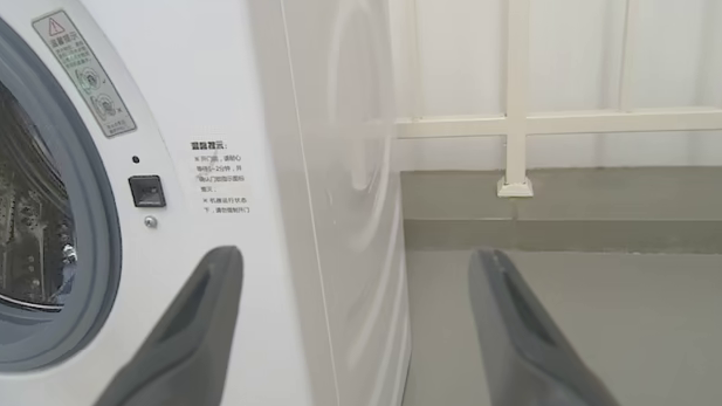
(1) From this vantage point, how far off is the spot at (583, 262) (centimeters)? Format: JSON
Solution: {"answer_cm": 112.8}
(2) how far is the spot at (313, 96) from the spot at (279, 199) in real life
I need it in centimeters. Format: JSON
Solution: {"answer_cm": 8.6}
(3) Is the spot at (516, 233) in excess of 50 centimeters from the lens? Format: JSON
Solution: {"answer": true}
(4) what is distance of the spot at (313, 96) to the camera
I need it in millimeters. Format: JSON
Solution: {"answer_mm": 386}
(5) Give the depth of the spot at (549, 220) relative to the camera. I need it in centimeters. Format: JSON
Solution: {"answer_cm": 115.2}
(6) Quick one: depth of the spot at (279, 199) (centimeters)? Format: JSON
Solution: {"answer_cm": 33.9}
